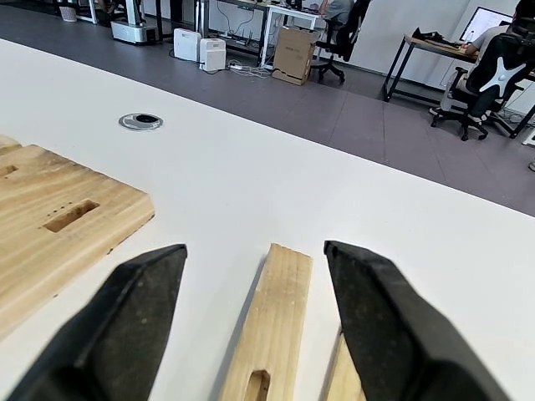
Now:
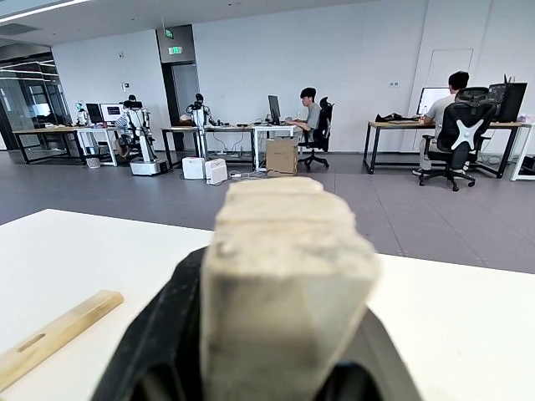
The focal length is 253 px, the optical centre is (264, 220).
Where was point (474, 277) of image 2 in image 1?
[438, 204]
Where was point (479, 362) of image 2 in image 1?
hidden
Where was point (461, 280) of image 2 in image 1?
[421, 203]
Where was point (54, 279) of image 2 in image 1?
out of view
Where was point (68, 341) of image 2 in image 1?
out of view
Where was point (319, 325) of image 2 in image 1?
out of view
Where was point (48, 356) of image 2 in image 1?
out of view
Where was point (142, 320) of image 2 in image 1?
on the gripper
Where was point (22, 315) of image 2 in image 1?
out of view
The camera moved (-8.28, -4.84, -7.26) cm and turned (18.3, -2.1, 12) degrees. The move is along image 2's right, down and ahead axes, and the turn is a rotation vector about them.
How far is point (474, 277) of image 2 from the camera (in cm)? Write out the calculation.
Match in image 1: (438, 204)
Lens distortion: small
Without the rotation = (438, 204) rotated by (-18.3, 2.1, -12) degrees = (455, 247)
Parallax in y = 247 − 277 = -30 px
Pixels from centre = 247 − 220 = 27 px
Depth = (focal length × move down − pixels from centre × move ahead) / parallax = (253 × (-4.84) − 27 × (-7.26)) / (-30) = (-1224.52 − (-196.02)) / (-30) = -1028.5 / (-30) = 34.3 cm
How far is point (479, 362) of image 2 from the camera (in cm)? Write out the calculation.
Match in image 1: hidden, so can't triangulate
Estimated depth ≈ 24.6 cm
